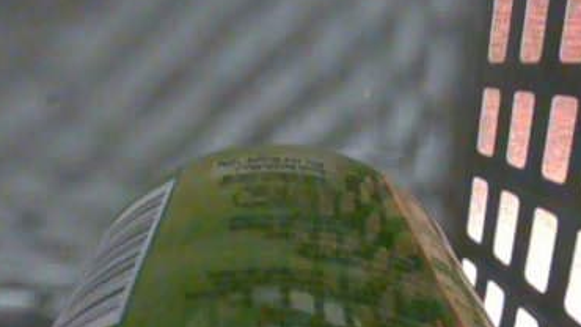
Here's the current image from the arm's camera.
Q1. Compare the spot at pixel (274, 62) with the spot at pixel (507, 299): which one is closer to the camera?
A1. the spot at pixel (507, 299)

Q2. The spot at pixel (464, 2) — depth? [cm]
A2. 21.6 cm

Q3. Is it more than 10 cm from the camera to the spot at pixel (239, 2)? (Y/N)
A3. Y

